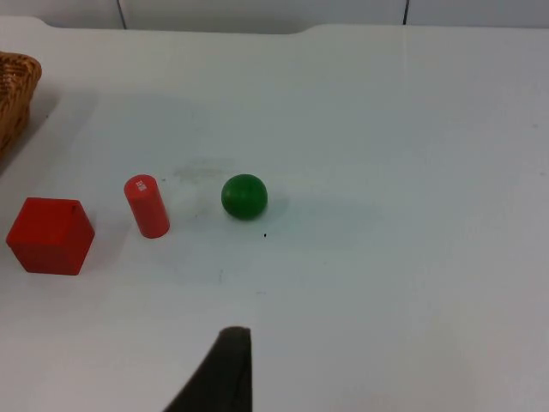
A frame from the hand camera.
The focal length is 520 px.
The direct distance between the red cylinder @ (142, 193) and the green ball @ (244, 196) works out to 9.2 cm.
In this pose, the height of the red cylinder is 6.2 cm.
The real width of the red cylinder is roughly 2.7 cm.
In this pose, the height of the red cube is 4.9 cm.
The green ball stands 3.7 cm high.
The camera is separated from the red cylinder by 45.9 cm.
